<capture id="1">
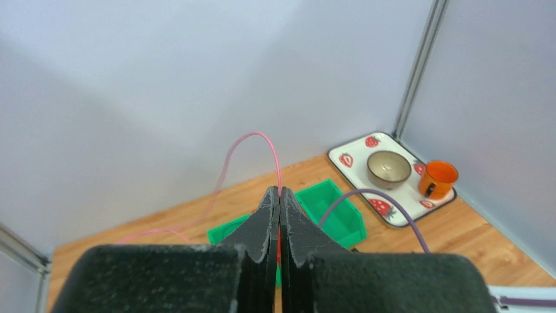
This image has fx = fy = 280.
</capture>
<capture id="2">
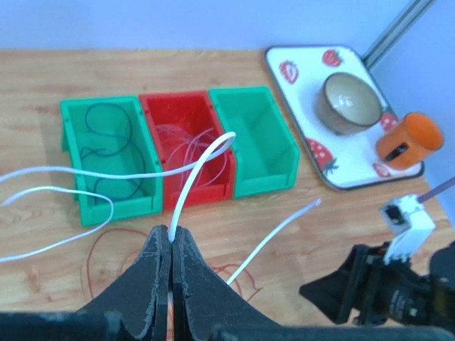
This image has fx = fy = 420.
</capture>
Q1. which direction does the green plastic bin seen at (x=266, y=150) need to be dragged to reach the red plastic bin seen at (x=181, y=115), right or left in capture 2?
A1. left

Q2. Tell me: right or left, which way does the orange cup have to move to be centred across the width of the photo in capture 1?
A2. left

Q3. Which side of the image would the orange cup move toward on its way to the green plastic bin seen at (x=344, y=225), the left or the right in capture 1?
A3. left

